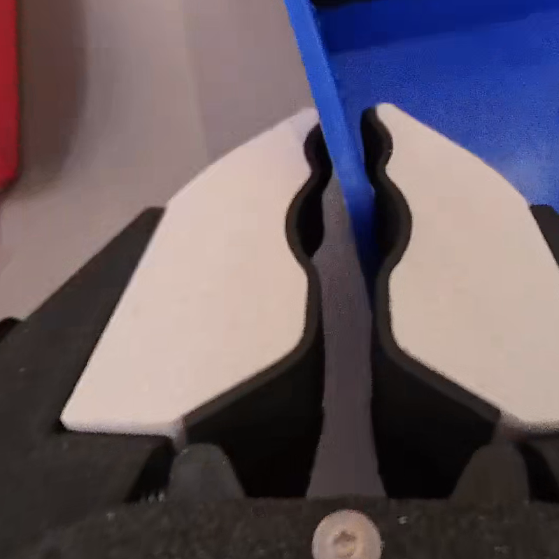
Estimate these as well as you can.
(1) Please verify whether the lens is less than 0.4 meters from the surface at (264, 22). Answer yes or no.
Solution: Yes.
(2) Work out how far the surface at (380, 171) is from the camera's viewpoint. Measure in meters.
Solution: 0.101 meters.
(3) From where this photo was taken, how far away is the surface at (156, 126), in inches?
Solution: 8.6 inches.
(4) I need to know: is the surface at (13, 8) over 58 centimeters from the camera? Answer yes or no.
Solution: No.
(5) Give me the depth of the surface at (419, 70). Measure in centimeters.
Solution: 21.1 centimeters.
